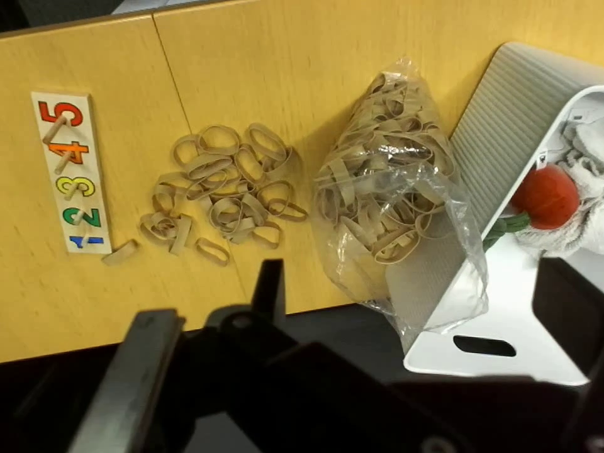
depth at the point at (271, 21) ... 457 millimetres
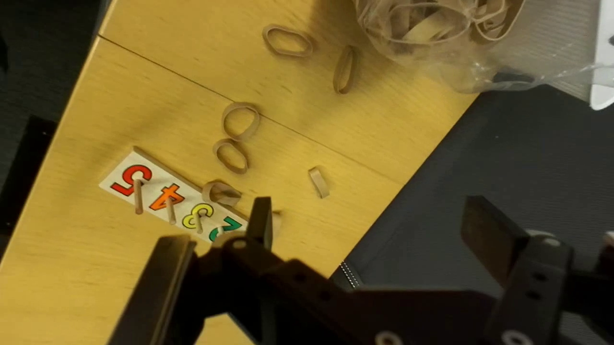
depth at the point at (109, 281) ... 439 millimetres
